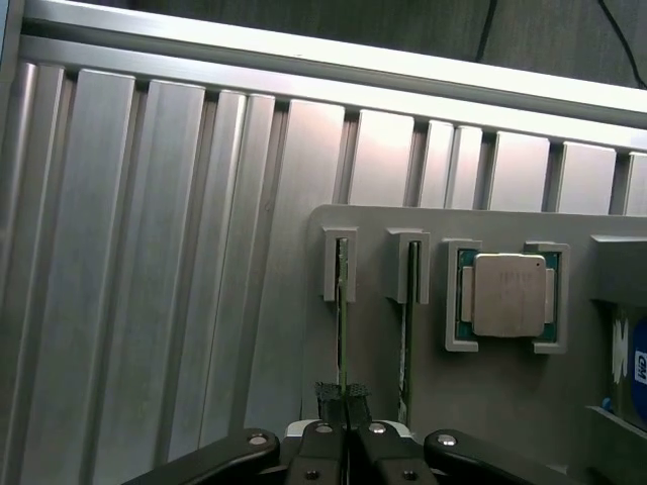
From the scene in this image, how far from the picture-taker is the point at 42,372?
21.8 cm

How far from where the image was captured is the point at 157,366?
0.719ft

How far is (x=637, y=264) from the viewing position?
194 millimetres

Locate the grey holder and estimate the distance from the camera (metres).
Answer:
(485, 404), 0.219 metres

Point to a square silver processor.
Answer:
(509, 295)

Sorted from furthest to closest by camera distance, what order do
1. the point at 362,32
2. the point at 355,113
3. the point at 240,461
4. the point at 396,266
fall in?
the point at 362,32, the point at 355,113, the point at 396,266, the point at 240,461

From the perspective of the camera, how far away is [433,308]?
0.22 m

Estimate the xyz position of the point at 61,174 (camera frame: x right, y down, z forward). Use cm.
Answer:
(-14.5, -4.1, 21.9)

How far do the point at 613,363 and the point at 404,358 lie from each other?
11.5cm

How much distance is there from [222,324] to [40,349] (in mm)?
102

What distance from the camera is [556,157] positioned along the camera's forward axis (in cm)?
23.0

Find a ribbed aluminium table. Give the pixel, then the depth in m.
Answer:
(153,253), 0.220 m

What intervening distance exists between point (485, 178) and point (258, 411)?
7.24 inches

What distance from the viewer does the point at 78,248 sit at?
21.9cm

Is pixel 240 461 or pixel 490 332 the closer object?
pixel 240 461

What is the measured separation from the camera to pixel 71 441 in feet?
0.71

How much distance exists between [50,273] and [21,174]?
2.26 inches

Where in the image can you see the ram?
(343, 293)

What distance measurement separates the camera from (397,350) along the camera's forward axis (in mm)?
217

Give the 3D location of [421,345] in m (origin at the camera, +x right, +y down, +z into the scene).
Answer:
(0.054, 0.054, 0.218)

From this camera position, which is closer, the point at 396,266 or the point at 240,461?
the point at 240,461
